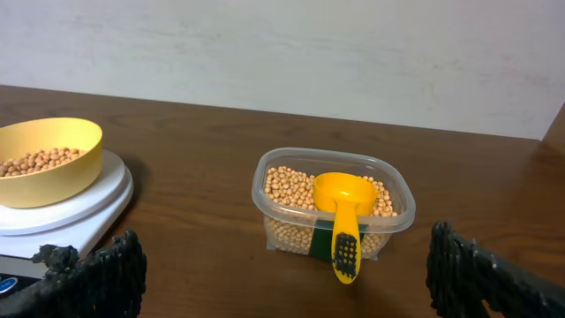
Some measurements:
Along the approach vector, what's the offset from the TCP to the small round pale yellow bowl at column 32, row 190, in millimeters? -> Roughly 142 mm
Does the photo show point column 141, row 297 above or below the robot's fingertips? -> Below
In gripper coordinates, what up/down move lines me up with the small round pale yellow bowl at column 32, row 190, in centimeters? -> 5.9 cm down
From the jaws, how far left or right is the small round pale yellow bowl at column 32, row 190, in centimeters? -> 21.9 cm left
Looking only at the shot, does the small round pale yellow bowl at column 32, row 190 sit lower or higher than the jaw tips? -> Higher
